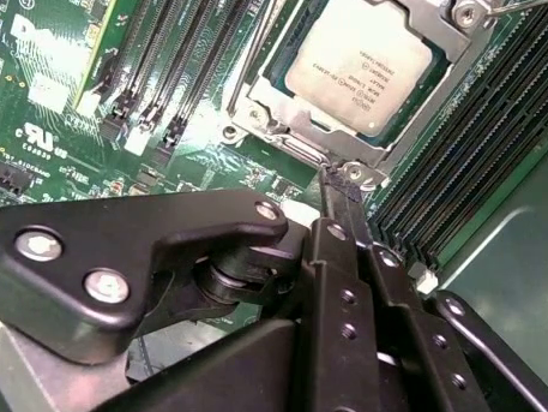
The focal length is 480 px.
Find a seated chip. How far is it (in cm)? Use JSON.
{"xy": [360, 63], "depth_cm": 16.9}
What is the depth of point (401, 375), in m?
0.09
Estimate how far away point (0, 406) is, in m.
0.08
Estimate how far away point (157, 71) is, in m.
0.17
